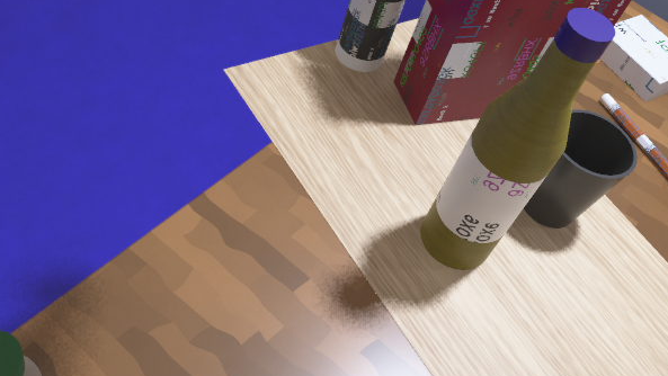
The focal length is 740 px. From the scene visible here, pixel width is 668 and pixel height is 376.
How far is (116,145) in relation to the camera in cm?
144.4

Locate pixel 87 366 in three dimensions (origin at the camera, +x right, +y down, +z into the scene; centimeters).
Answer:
(-16.2, 11.7, 48.5)

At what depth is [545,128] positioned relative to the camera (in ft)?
1.581

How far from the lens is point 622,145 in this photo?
2.025 ft

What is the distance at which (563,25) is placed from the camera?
17.45 inches

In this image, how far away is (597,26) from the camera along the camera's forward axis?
17.39 inches

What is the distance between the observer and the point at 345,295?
0.563 meters

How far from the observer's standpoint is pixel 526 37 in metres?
0.636

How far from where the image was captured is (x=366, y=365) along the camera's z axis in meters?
0.532

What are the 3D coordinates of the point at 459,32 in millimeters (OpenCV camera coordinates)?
(101, -126, 602)

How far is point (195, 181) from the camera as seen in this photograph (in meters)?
1.435
